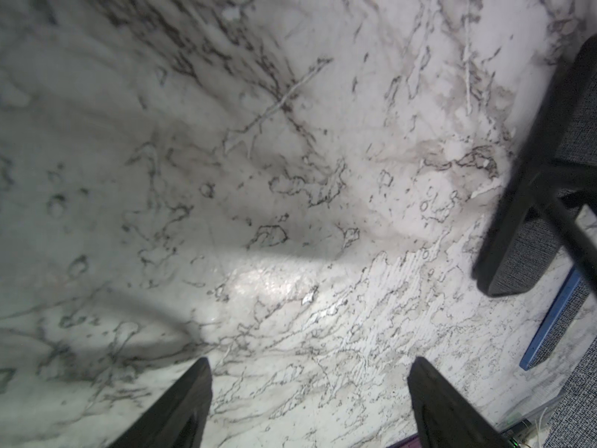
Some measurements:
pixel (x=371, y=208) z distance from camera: 114 mm.
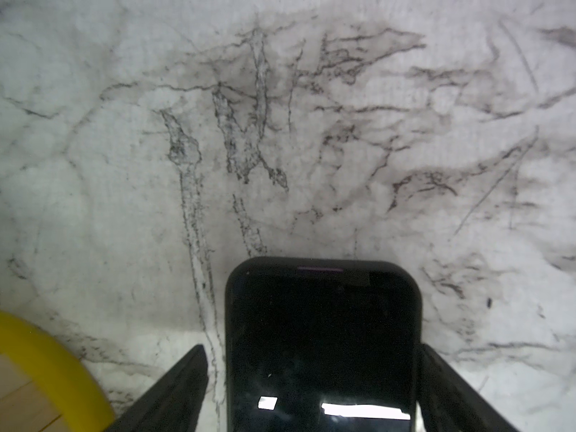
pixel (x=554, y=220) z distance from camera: 83 mm.
